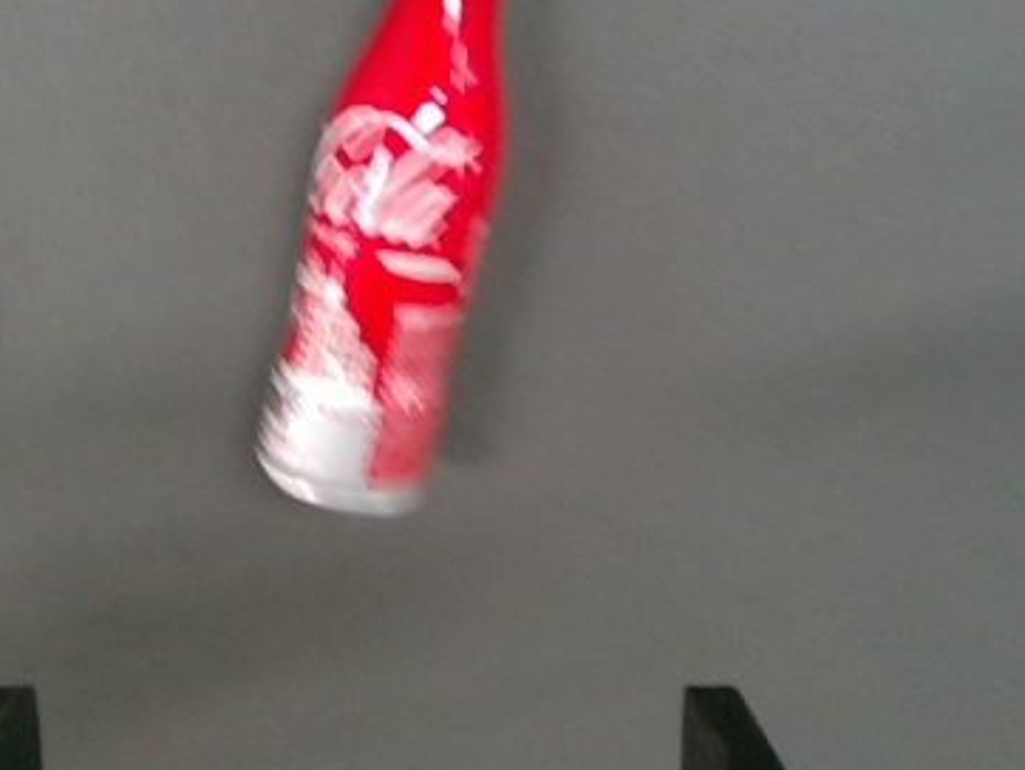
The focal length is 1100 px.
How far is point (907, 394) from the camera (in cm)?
36.3
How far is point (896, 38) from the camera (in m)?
0.334
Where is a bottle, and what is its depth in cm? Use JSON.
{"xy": [414, 131], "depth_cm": 29.4}
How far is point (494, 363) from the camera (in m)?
0.361
